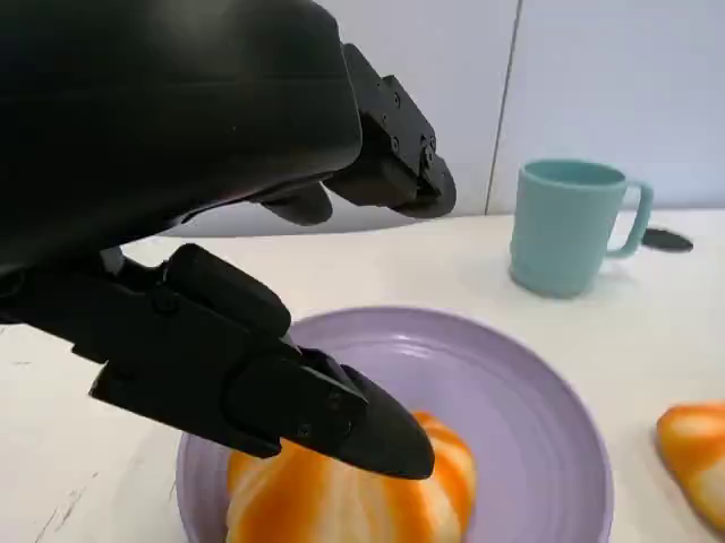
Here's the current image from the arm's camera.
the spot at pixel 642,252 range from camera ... 47.6 centimeters
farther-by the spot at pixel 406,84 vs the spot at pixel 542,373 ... 19.1 centimeters
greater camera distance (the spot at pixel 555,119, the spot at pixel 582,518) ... The spot at pixel 555,119
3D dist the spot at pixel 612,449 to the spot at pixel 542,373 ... 5.5 centimeters
